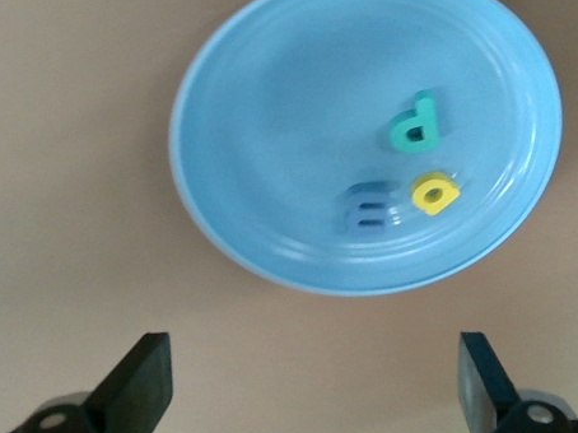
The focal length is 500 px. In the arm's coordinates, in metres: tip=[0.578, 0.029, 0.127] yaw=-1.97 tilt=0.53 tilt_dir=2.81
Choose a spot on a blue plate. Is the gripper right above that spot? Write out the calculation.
Blue plate: at (364, 139)
Going straight down, the gripper lands at: (316, 137)
Gap right in the image ≈ 0.026 m
Gap up in the image ≈ -0.003 m
Image right, in the arm's axes = (cos(yaw), sin(yaw)) = (cos(-1.97), sin(-1.97)) = (-0.389, -0.921)
Image up, in the arm's axes = (-sin(yaw), cos(yaw)) = (0.921, -0.389)
Move = gap right · image right + gap up · image up = 0.026 · (-0.389, -0.921) + (-0.003) · (0.921, -0.389) = (-0.013, -0.023) m
Goal = tip + move = (0.578, 0.029) + (-0.013, -0.023) = (0.565, 0.006) m
Distance to move = √((-0.013)² + (-0.023)²) = 0.026 m
Lined up (within 0.02 m)? 0.026 ≥ 0.02, so no
